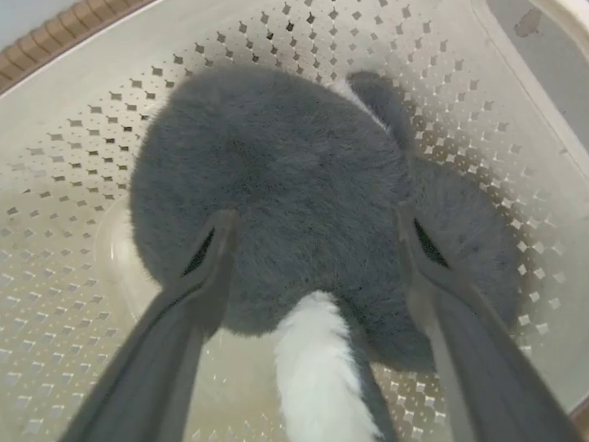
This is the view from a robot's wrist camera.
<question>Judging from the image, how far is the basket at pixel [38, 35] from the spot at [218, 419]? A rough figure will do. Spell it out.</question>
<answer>Twenty-three centimetres.</answer>
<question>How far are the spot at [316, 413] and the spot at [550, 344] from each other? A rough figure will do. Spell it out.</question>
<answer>Eleven centimetres.</answer>
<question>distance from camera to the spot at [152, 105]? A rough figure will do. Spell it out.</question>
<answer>Twenty-four centimetres.</answer>
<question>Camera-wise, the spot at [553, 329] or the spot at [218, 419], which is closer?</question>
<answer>The spot at [553, 329].</answer>
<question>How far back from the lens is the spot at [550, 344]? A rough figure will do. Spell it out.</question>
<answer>Seventeen centimetres.</answer>
